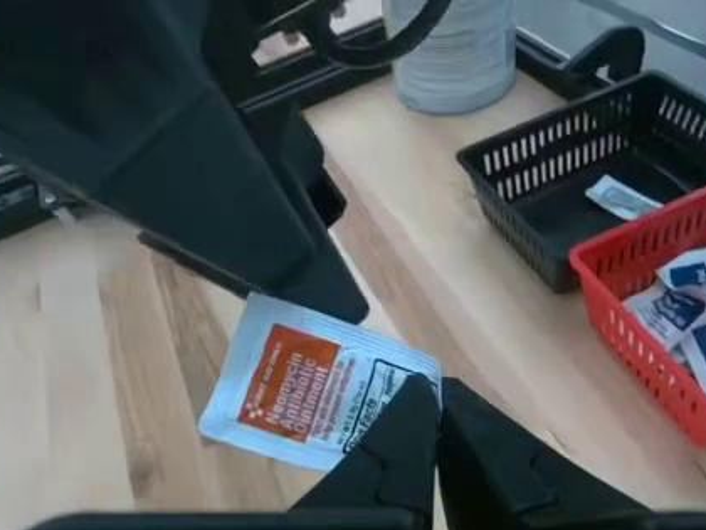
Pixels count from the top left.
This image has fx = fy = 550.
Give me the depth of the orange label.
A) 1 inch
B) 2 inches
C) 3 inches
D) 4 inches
D
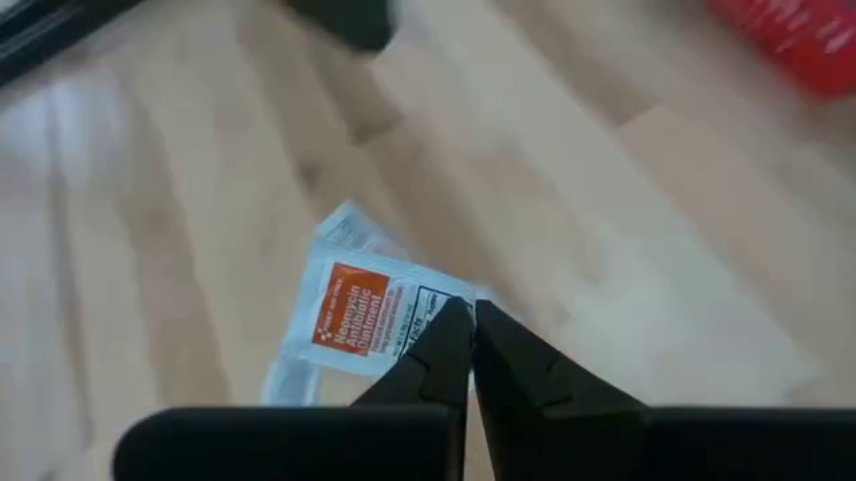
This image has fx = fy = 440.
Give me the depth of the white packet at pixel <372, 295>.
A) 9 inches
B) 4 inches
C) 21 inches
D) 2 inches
B
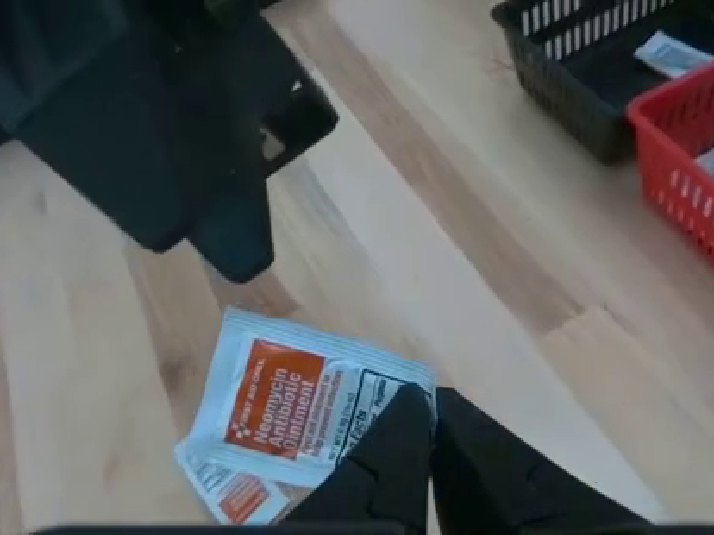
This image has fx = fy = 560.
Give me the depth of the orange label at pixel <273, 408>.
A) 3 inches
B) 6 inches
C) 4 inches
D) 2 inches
C
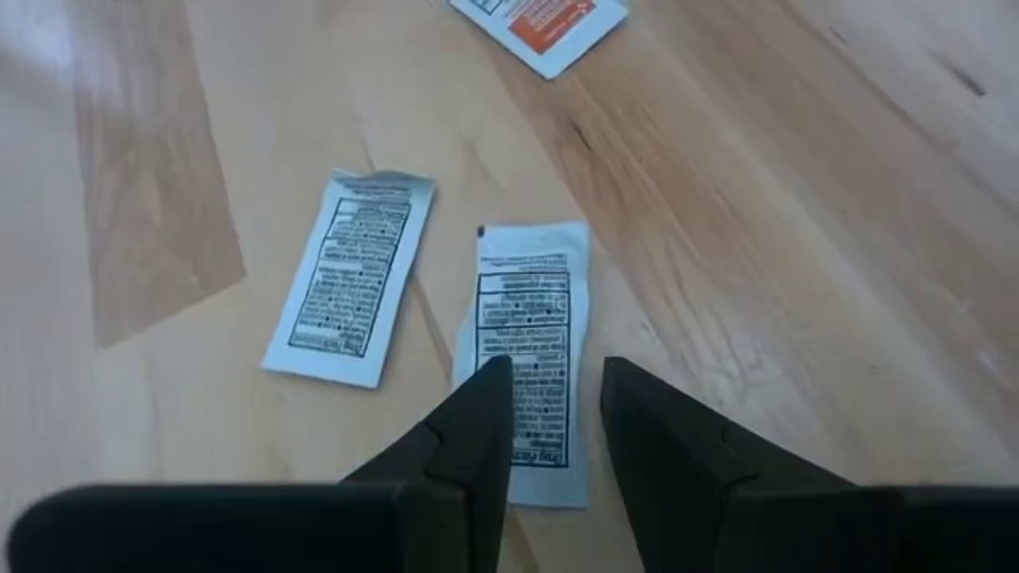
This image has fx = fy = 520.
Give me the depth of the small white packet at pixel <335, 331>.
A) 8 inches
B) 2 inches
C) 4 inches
C
